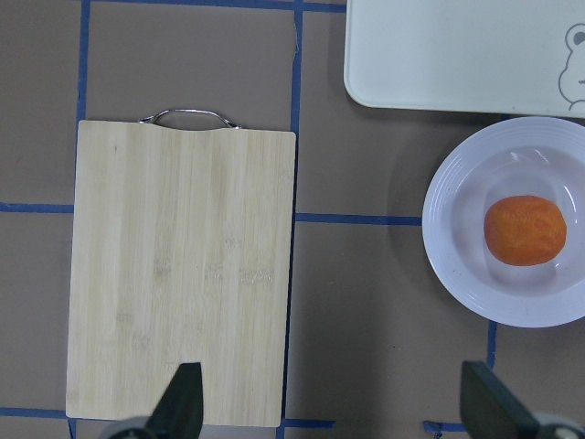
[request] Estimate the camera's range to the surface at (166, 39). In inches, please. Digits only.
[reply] 18.7
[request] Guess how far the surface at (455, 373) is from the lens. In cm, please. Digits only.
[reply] 49.4
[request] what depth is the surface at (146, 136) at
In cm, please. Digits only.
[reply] 46.0
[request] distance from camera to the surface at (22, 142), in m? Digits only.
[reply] 0.473
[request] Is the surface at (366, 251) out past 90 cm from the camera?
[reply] No
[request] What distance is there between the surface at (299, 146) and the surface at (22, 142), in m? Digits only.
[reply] 0.311
